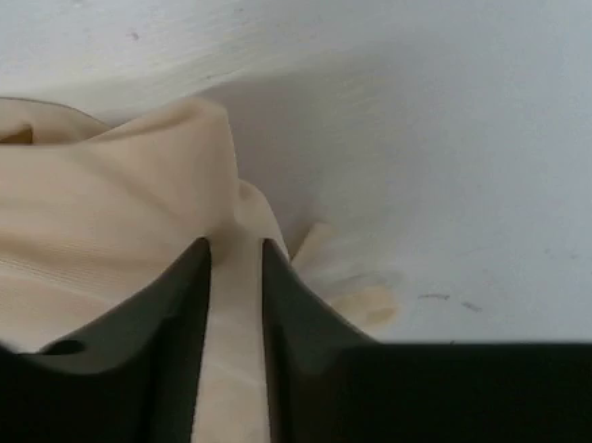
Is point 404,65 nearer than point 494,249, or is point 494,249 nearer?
point 404,65

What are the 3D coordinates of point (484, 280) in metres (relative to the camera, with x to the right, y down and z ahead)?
(0.095, 0.029, 0.276)

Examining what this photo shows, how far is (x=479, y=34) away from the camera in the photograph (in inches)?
8.20

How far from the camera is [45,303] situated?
22.7cm

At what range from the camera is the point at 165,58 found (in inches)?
7.96

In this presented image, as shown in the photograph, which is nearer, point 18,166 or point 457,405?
point 457,405

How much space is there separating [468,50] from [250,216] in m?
0.110

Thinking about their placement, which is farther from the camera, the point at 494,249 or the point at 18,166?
the point at 494,249

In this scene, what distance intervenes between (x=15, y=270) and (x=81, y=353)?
0.559ft

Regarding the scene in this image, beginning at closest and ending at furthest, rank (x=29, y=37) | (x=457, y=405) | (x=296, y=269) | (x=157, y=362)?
(x=457, y=405)
(x=157, y=362)
(x=29, y=37)
(x=296, y=269)

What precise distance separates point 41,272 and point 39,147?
0.180 ft

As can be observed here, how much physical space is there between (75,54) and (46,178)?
0.050 m

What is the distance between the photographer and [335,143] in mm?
227

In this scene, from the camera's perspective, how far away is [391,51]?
0.209 meters

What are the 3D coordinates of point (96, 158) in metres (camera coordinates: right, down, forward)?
(-0.077, -0.024, 0.198)

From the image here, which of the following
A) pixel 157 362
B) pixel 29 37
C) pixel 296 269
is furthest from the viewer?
pixel 296 269

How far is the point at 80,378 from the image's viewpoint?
4.2 cm

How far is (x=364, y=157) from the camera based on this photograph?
23.1cm

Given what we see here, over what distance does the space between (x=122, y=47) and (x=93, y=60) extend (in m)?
0.013

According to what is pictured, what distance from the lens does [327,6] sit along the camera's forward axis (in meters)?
0.197

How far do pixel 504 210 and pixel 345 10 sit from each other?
0.398ft

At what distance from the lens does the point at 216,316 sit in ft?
0.810

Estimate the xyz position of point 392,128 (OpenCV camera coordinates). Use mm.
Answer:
(41, -39, 226)
